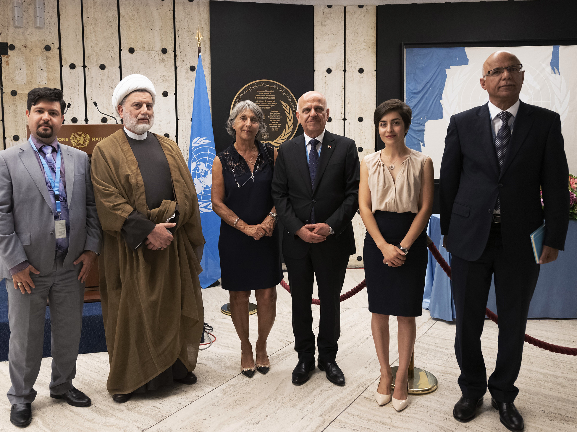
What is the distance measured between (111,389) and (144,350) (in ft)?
1.04

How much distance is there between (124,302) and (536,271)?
2.42 metres

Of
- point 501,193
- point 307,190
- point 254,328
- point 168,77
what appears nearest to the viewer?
point 501,193

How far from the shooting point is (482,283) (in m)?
2.43

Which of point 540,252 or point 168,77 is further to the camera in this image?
point 168,77

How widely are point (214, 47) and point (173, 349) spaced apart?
4328mm

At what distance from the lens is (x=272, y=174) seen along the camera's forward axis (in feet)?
9.94

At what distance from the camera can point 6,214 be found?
240cm

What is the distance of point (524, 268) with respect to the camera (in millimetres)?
2340

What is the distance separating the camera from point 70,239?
2.57 m

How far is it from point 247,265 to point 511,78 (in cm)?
193

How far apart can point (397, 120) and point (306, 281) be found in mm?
1193

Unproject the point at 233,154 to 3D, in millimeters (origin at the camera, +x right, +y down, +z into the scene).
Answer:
(-384, -429, 3001)

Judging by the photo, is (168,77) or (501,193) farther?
(168,77)

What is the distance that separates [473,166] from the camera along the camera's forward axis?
241 centimetres

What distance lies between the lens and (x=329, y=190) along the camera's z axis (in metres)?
2.78

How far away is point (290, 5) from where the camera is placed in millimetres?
5907

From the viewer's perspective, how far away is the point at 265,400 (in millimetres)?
2723

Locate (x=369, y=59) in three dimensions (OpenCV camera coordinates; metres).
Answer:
(1.14, -2.21, 6.09)

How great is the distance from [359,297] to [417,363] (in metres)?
1.70

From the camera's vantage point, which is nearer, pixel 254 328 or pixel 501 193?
pixel 501 193

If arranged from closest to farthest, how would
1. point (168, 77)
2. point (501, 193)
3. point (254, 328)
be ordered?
point (501, 193) → point (254, 328) → point (168, 77)

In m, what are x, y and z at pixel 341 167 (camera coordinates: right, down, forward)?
(0.34, -0.32, 2.81)
